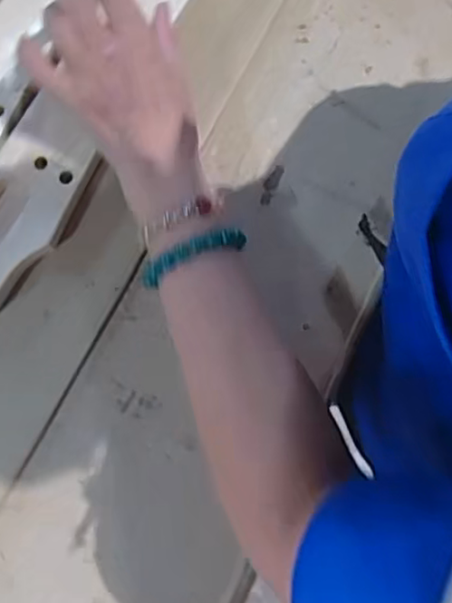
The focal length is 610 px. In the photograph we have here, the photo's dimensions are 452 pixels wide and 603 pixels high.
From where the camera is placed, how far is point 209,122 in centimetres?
43.2

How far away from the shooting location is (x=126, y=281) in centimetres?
42.5

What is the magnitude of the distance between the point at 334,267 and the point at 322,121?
10.9 centimetres

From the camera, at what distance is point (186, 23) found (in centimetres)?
42.0

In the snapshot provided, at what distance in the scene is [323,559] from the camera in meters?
0.245

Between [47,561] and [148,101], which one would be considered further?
[47,561]

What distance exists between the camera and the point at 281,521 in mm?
284

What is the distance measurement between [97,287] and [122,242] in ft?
0.118

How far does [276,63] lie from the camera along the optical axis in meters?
0.446

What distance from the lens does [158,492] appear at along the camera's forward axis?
42.3cm

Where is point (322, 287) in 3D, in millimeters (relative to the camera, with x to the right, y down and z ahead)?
(64, -12, 438)

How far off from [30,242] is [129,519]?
0.617 feet

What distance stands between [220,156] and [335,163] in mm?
83

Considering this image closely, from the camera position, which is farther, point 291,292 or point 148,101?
point 291,292

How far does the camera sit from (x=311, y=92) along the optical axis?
1.474ft

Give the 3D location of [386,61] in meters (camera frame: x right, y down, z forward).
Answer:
(0.121, -0.182, 0.454)

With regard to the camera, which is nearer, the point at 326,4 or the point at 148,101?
the point at 148,101

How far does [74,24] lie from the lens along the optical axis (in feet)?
1.070

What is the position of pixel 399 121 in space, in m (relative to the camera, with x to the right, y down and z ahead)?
(0.125, -0.132, 0.447)

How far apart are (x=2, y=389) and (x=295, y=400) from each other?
0.691 feet

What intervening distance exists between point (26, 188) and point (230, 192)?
0.146m
